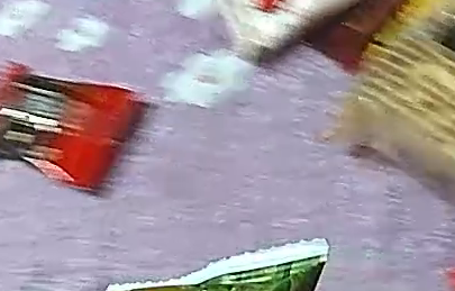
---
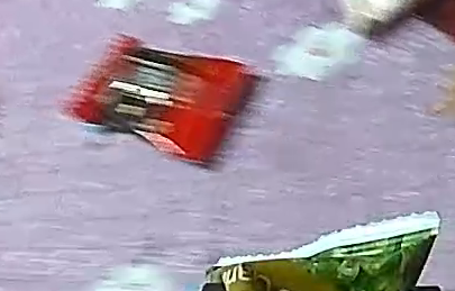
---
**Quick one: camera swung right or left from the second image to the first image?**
right

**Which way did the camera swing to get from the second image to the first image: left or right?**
right

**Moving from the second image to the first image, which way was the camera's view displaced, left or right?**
right

